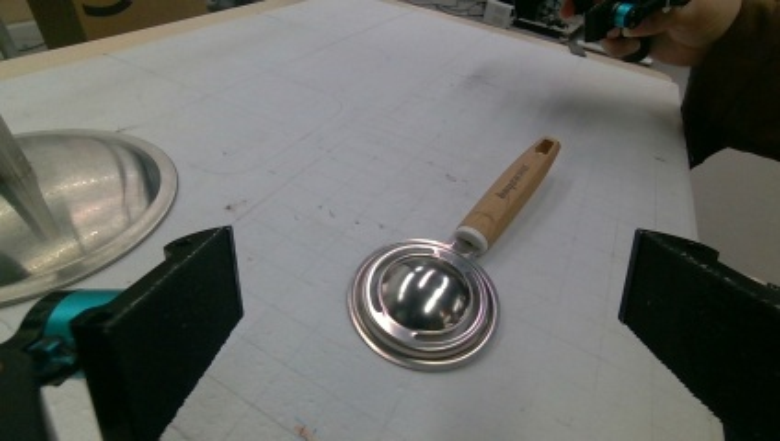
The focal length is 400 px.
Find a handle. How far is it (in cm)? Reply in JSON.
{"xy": [492, 215], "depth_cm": 22.6}
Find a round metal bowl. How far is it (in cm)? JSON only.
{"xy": [107, 175], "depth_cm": 23.6}
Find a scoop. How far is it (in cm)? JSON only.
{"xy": [420, 298], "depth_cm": 19.6}
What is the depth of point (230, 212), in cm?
23.0
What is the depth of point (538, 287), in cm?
21.5
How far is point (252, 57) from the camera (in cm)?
40.0
